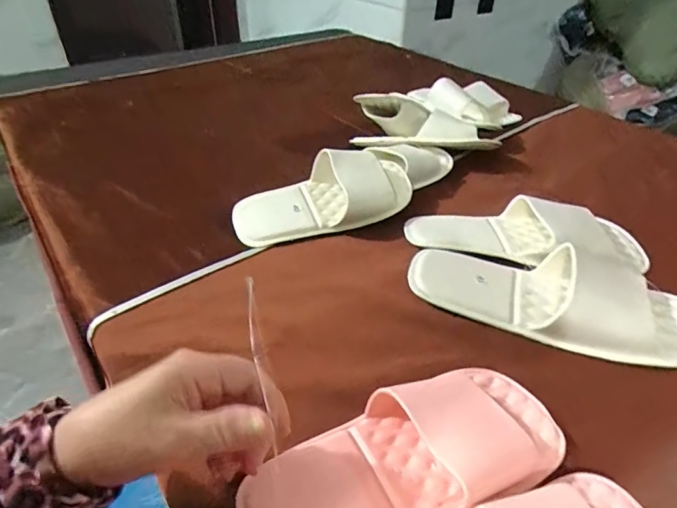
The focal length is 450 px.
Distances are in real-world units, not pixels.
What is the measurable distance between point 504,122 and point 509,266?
1.385 feet

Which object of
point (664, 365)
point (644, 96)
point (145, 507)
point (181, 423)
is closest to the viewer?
point (181, 423)

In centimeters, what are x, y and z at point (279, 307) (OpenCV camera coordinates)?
(-5.9, 5.4, 44.4)

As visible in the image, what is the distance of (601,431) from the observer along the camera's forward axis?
35.8 cm

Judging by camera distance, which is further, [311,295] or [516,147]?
[516,147]

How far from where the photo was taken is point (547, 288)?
468 mm

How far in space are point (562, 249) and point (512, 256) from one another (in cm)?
5.6

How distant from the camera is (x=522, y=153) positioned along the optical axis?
765 mm

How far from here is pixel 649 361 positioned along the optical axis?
39.9 cm

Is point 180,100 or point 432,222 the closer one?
point 432,222

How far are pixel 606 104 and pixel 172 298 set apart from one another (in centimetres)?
223.1

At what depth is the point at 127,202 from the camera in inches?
28.95

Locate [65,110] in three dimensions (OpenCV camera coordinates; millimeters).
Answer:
(-556, -293, 912)

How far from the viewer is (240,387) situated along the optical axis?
271mm

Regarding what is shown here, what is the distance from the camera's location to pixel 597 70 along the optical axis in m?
2.15

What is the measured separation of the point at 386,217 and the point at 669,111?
2320 millimetres

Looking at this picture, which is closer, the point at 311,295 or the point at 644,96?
the point at 311,295

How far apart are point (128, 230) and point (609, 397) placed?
2.390 ft

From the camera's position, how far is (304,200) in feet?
1.84

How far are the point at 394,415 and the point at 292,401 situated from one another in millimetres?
82

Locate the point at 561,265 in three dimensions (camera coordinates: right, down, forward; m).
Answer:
(0.230, 0.012, 0.464)

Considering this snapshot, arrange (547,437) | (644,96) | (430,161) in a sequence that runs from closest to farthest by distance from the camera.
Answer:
(547,437) → (430,161) → (644,96)

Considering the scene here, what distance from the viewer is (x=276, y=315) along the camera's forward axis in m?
0.44
